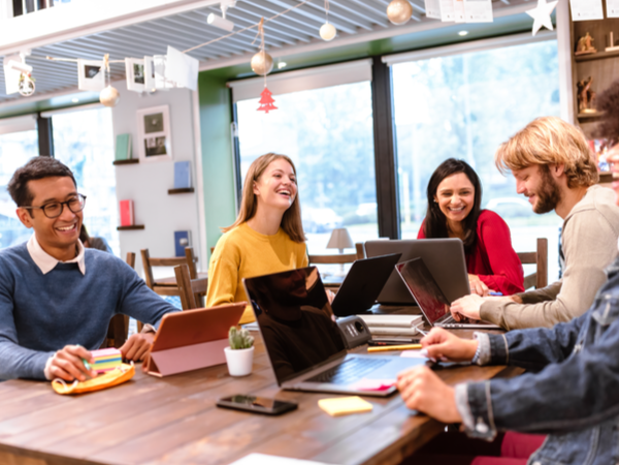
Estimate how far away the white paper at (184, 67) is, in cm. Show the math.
Opposite edges: (167, 45), (196, 89)
Physical size ≈ 33.9 cm
Size in the image = √((196 - 167)² + (89 - 45)²) = 53 px
Focal length ≈ 590 px
Depth = focal length · physical size / size in the image = 590 · 33.9 / 53 = 377.4 cm
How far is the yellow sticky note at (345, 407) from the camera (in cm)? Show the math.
Opposite edges: (320, 408), (370, 403)
Physical size ≈ 10.0 cm
Size in the image = √((370 - 320)² + (408 - 403)²) = 50 px
Depth = focal length · physical size / size in the image = 590 · 10.0 / 50 = 118.0 cm
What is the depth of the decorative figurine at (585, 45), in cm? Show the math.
Opposite edges: (586, 32), (586, 54)
Physical size ≈ 15.0 cm
Size in the image = 54 - 32 = 22 px
Depth = focal length · physical size / size in the image = 590 · 15.0 / 22 = 402.3 cm
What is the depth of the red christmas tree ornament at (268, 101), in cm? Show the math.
Opposite edges: (267, 87), (267, 113)
Physical size ≈ 15.3 cm
Size in the image = 113 - 87 = 26 px
Depth = focal length · physical size / size in the image = 590 · 15.3 / 26 = 347.2 cm
